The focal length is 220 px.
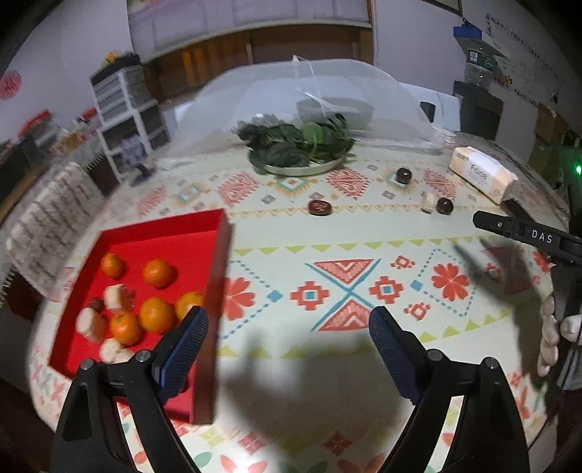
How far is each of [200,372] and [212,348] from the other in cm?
3.4

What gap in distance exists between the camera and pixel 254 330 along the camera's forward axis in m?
0.19

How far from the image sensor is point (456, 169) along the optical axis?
346 millimetres

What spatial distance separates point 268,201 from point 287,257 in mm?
111

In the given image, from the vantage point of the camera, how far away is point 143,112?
0.98 m

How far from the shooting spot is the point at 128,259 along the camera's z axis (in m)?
0.26

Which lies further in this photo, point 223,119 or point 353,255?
point 223,119

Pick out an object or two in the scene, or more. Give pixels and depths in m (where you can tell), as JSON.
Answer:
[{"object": "raised mesh food cover", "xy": [309, 91]}, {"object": "red tray", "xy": [218, 262], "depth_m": 0.225}]

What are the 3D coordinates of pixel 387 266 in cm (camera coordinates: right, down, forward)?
(10.8, 2.2, 22.8)

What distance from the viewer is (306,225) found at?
28.1 centimetres

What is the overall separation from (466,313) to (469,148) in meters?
0.37

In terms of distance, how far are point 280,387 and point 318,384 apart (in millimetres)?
31

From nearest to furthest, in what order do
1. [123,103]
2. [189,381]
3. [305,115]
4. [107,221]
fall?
1. [189,381]
2. [107,221]
3. [305,115]
4. [123,103]

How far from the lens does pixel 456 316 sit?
17.5 cm

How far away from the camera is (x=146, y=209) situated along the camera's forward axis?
1.162ft

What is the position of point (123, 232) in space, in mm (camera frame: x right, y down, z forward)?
(-254, -21, 274)

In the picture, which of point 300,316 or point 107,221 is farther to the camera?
point 107,221

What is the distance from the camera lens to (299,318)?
0.653 feet
